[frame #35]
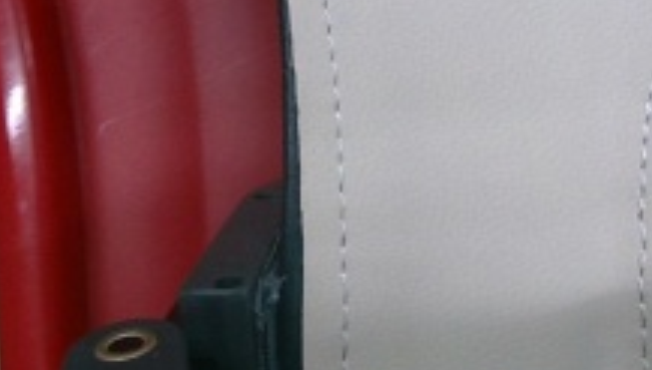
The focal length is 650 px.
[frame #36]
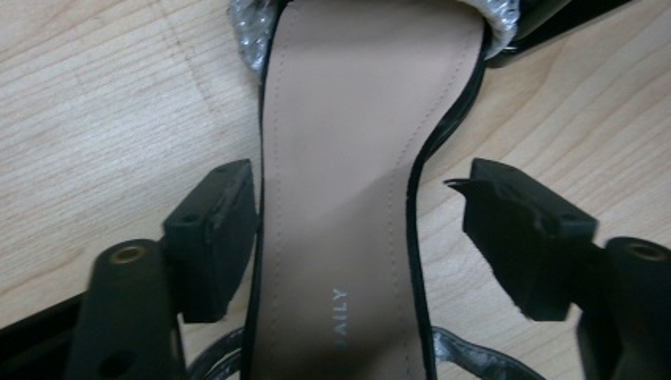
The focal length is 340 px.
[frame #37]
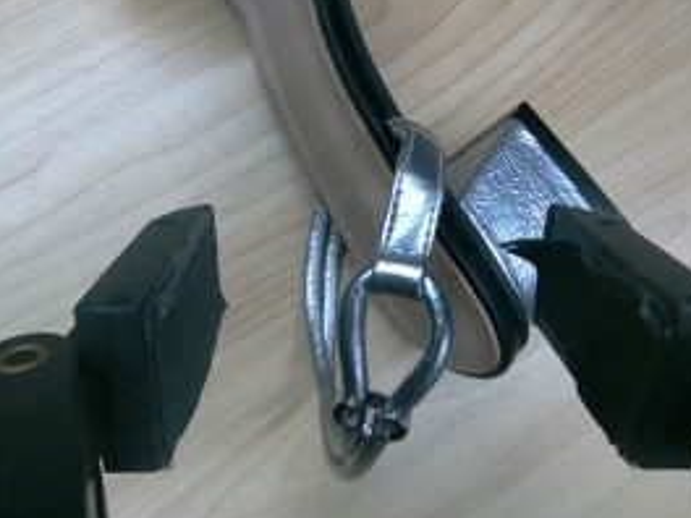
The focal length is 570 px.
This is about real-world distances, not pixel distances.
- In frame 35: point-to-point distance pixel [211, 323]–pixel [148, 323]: 0.8 cm
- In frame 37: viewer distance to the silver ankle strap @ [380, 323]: 19.2 cm
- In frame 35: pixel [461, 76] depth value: 8.1 cm
